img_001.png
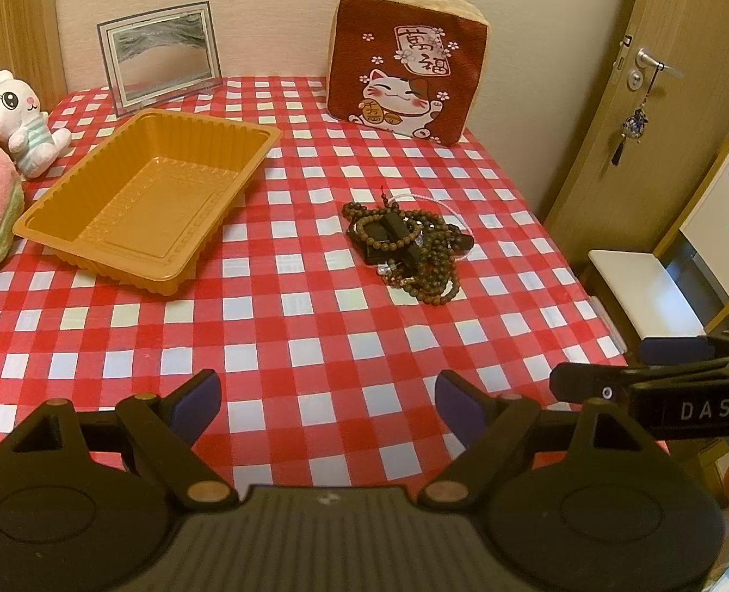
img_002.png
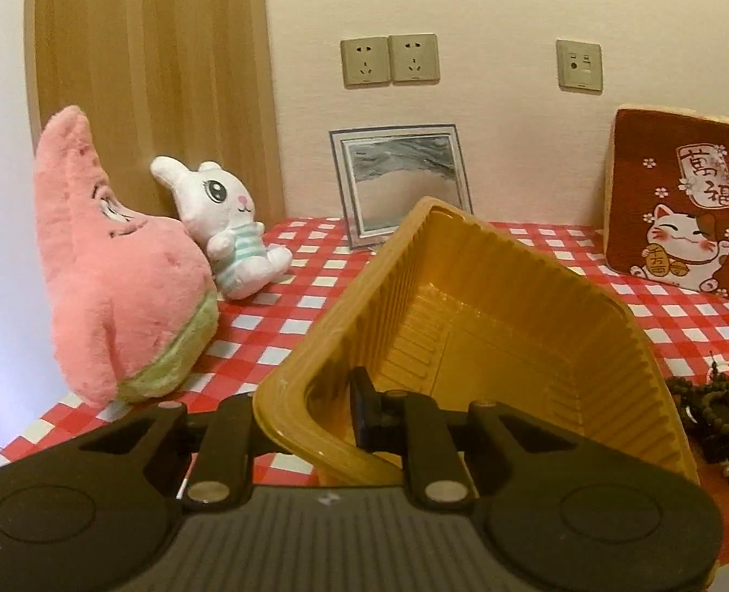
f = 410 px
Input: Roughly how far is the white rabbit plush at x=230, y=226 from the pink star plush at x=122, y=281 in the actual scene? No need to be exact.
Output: 0.20 metres.
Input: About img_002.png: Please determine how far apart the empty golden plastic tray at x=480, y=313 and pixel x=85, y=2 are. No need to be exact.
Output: 0.48 metres.
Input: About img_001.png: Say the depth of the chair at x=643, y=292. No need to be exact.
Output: 1.04 metres.
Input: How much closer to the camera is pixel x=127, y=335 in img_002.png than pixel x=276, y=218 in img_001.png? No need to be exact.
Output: 0.21 metres.
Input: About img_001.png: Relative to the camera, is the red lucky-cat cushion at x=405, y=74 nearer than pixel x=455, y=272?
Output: No.
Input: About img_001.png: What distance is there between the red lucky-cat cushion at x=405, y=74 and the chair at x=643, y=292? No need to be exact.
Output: 0.99 metres.
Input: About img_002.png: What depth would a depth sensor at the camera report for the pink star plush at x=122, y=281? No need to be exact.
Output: 0.24 metres.
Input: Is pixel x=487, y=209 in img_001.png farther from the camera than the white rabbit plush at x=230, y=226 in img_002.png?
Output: Yes.
